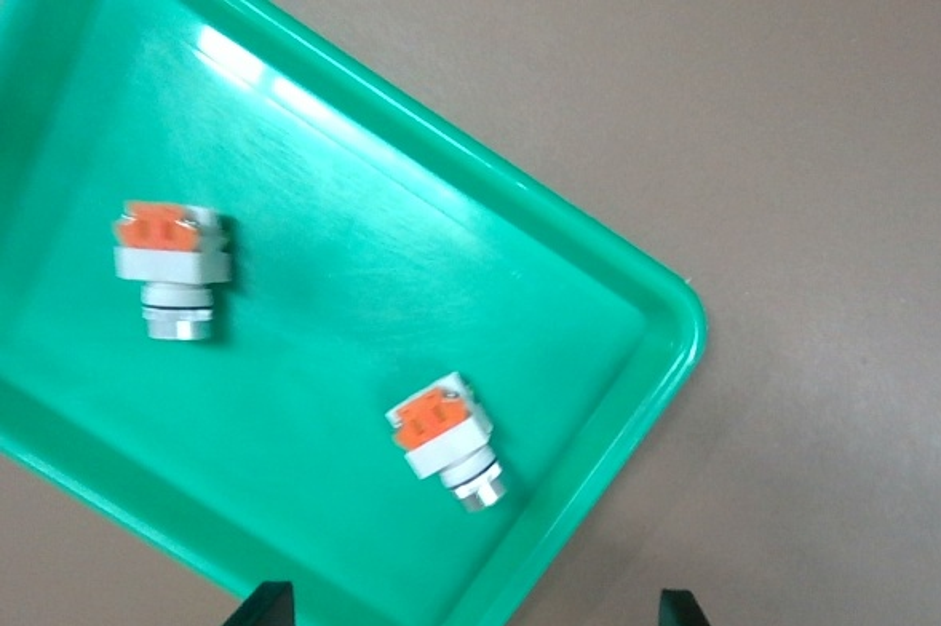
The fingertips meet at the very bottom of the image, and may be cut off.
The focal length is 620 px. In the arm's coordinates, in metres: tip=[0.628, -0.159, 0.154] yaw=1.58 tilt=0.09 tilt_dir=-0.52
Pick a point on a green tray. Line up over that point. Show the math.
Green tray: pixel (403, 259)
Where the gripper would land: (510, 460)
Error right in the picture ≈ -0.050 m
Error up in the picture ≈ 0.101 m
Picture right, in the arm's axes = (cos(yaw), sin(yaw)) = (cos(1.58), sin(1.58)) = (-0.009, 1.000)
Picture up, in the arm's axes = (-sin(yaw), cos(yaw)) = (-1.000, -0.009)
Move = error right * picture right + error up * picture up = -0.050 * (-0.009, 1.000) + 0.101 * (-1.000, -0.009) = (-0.101, -0.051) m
Target = tip + move = (0.628, -0.159) + (-0.101, -0.051) = (0.527, -0.210) m
Length of the move = sqrt((-0.101)^2 + (-0.051)^2) = 0.113 m
Lined up before moving (within 0.02 m)? 0.113 >= 0.02, so no
